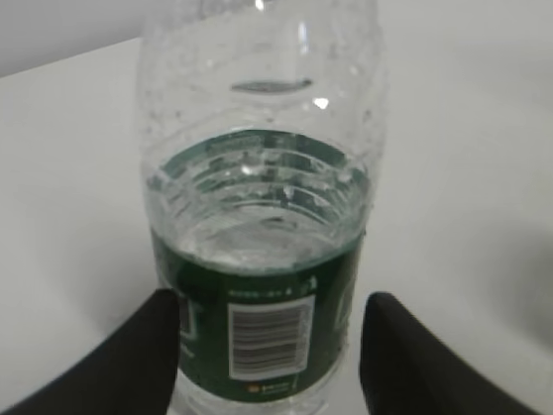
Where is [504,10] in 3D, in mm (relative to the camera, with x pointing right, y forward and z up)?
(252, 540, 218)

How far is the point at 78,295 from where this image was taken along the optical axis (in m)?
0.20

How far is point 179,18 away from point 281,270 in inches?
16.35

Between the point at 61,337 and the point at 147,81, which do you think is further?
the point at 147,81

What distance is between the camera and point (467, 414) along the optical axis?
0.07m

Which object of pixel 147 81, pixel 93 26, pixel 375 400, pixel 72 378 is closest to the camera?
pixel 72 378

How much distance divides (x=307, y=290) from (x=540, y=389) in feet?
0.38

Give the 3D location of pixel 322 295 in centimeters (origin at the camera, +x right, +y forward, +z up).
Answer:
(1.1, 12.0, -2.1)

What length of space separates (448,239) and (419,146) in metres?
0.09

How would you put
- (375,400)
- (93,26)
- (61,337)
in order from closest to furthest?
(375,400) < (61,337) < (93,26)

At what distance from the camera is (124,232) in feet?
0.76

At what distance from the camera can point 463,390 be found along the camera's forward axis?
0.08m

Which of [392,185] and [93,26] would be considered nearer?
[392,185]

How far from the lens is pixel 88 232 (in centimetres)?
23.0

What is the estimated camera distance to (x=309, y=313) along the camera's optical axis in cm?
12.2

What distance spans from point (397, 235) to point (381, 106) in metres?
0.14

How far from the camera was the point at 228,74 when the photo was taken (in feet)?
1.23

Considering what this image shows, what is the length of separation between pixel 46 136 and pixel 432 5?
0.44m

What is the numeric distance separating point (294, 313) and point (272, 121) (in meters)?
0.21

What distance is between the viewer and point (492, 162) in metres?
0.29

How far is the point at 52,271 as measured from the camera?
0.690 ft

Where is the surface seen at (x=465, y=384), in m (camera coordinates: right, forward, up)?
(0.031, 0.082, -0.029)
